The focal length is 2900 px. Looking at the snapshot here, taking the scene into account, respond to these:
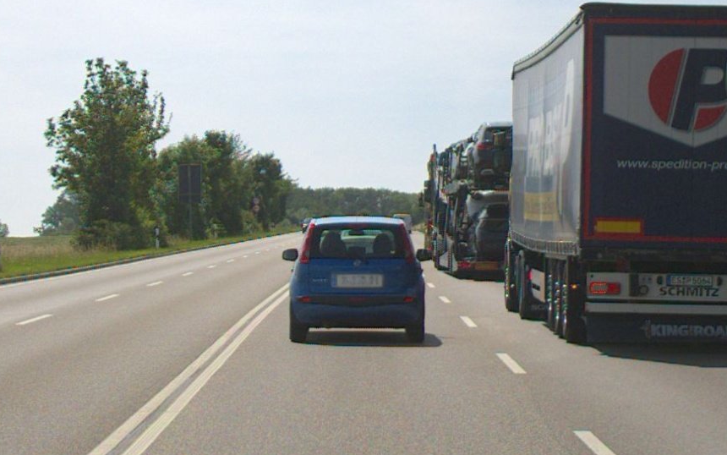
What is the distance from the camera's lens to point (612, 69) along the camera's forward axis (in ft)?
106

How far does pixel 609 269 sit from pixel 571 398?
32.6ft

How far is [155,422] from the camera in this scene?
21.6 metres

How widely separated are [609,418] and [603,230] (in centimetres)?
1020

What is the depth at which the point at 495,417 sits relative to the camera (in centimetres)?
2241

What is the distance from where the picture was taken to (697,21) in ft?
107

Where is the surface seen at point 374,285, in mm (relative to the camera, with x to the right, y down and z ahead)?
(126, 674, 34183)

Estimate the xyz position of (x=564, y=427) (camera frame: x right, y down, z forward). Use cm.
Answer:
(149, 148, 2166)

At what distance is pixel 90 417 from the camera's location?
22.0 metres

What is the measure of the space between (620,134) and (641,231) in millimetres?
1142

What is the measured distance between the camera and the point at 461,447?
64.3 ft

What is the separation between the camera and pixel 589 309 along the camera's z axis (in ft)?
120

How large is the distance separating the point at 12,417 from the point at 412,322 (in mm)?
12838

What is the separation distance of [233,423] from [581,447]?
314 centimetres

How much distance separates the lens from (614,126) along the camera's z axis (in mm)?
32310

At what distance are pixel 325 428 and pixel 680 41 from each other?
1262 centimetres

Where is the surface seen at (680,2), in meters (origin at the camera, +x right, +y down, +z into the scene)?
(3.56, -2.50, 32.69)

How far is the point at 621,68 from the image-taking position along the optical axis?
3238 centimetres
